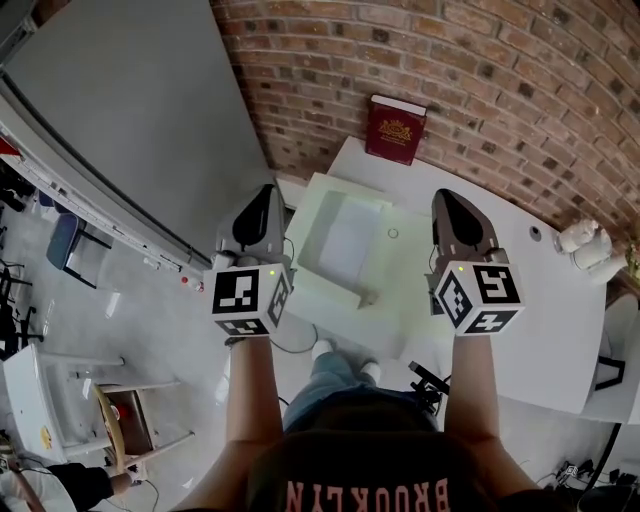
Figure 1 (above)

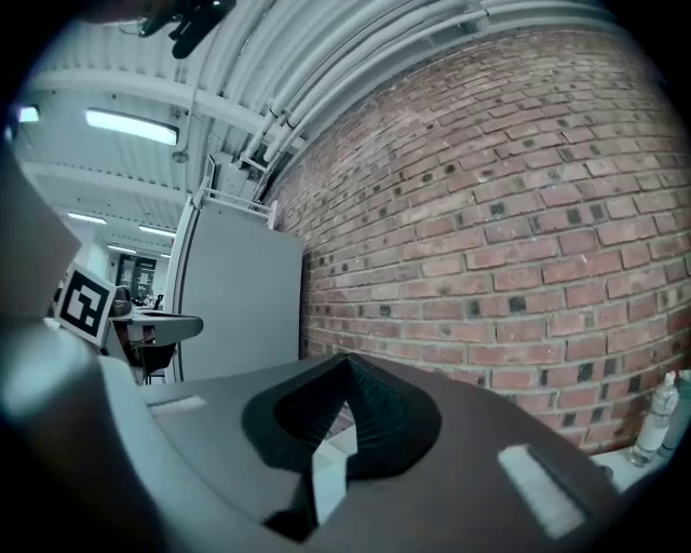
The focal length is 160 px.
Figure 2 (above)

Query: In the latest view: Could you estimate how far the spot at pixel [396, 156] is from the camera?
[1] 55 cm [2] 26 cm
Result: 1
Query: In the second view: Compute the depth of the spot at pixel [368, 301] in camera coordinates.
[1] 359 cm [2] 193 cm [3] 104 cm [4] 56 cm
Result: 4
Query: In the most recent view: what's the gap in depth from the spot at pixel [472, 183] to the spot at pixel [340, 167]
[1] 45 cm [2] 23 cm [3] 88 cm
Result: 1
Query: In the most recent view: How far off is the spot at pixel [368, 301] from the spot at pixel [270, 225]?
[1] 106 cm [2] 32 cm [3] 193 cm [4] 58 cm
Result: 1
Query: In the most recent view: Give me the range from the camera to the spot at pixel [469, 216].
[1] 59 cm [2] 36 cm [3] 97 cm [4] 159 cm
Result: 2
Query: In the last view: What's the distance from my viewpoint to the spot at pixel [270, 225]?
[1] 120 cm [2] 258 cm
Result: 1
